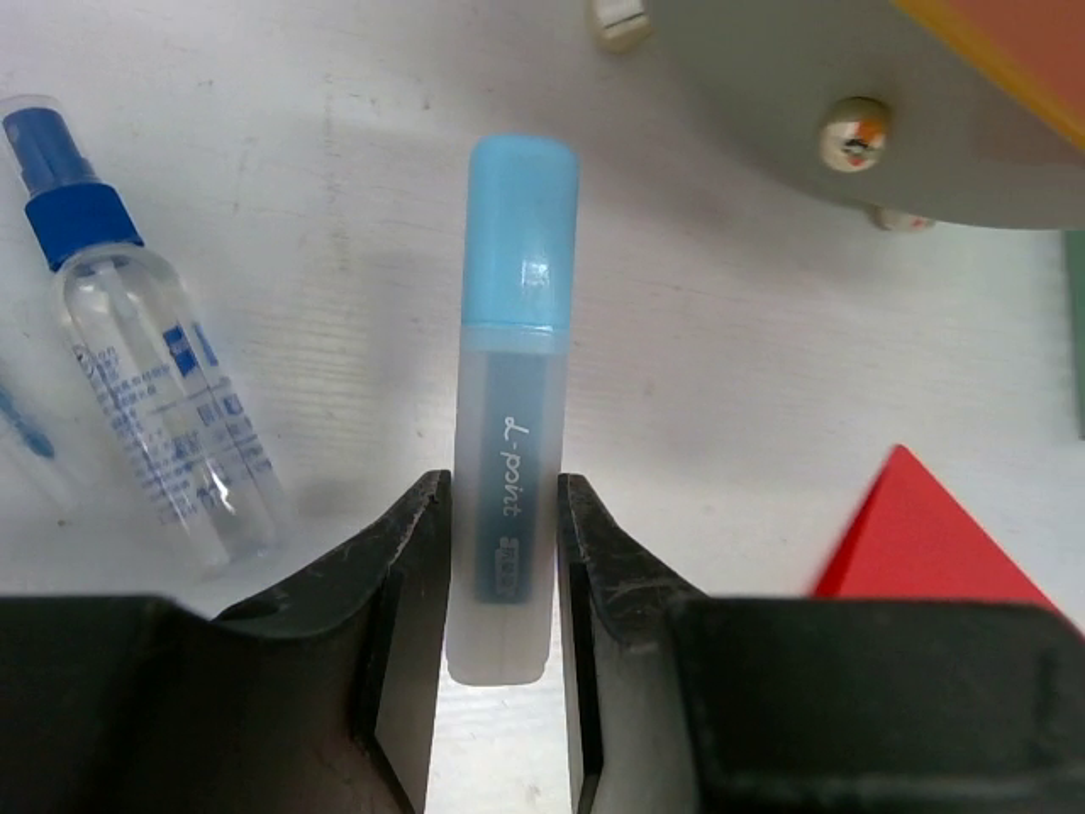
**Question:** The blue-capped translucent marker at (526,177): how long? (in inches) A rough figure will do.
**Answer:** Probably 5 inches.

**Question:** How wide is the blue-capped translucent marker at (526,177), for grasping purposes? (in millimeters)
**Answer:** Around 23 millimeters, I'd say.

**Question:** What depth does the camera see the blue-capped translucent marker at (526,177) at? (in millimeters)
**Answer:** It's roughly 138 millimeters from the lens.

